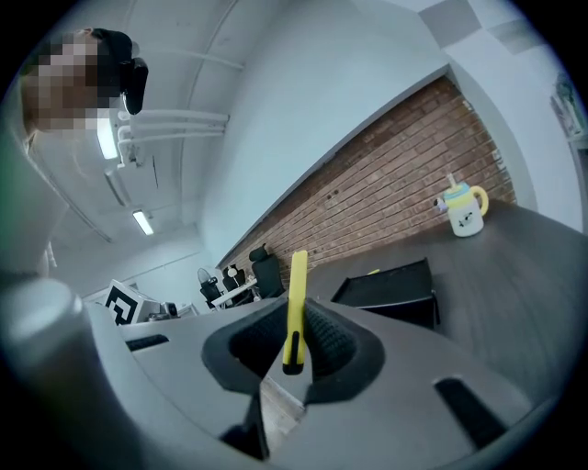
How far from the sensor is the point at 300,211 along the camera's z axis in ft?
4.051

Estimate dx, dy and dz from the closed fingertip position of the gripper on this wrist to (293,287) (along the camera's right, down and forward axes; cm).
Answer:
(0.6, -0.6, 0.5)

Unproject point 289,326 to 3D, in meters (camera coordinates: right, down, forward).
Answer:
(-0.004, 0.078, 0.100)

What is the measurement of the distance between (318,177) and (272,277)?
3.780ft

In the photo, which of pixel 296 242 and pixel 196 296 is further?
pixel 196 296

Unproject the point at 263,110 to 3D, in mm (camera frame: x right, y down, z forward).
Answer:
(-282, -1098, 1001)

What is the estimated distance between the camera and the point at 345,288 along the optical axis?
1.228 ft

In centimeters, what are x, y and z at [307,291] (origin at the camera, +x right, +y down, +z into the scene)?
(6.7, 31.1, 68.4)

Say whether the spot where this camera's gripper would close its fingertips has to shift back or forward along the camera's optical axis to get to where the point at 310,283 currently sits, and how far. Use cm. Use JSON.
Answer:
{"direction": "forward", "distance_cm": 67.6}

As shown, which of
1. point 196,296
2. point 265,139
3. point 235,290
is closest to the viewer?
point 265,139

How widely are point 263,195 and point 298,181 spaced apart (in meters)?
0.447

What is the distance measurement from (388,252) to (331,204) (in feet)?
1.831

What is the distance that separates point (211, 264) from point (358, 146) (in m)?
4.705

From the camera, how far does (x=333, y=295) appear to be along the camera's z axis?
1.688 ft

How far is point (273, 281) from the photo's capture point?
151.0cm

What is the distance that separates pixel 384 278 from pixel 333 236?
78.5 centimetres

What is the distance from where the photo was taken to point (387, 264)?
489 mm

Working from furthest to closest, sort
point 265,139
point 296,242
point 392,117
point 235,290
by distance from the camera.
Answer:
point 235,290, point 296,242, point 265,139, point 392,117

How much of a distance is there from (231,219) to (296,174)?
1.392 m

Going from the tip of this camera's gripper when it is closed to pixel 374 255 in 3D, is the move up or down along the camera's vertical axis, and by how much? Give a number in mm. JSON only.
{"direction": "down", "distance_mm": 72}

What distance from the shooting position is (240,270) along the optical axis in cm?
238.1

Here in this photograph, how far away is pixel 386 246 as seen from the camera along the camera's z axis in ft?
2.204

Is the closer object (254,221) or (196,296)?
(254,221)

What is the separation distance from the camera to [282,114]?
0.896 meters

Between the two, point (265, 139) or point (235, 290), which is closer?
point (265, 139)

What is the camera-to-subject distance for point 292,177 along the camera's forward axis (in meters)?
1.028

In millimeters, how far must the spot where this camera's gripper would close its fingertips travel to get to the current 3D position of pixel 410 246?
650
